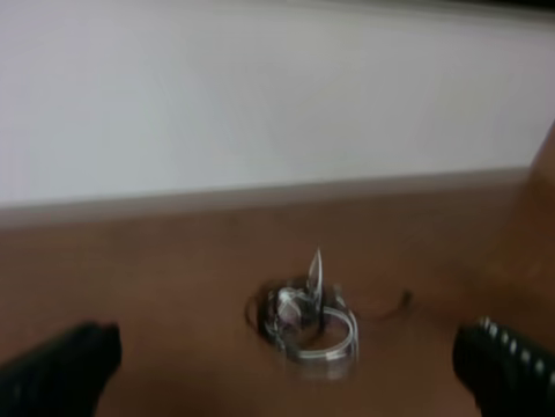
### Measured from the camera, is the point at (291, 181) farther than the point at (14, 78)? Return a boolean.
true

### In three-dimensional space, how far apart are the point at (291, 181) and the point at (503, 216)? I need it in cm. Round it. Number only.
51

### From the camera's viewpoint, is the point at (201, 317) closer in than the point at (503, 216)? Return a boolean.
true

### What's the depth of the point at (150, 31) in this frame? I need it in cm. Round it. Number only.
56

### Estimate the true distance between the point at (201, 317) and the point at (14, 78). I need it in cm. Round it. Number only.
43

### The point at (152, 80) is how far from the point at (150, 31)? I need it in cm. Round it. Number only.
7

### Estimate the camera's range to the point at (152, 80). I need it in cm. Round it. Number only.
60

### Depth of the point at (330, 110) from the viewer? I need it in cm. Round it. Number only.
73

